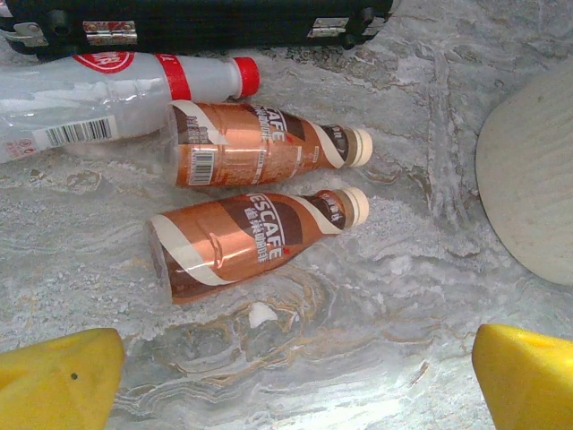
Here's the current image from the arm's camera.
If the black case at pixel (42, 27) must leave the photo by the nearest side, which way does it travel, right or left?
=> left
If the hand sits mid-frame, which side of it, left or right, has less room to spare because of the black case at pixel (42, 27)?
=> left
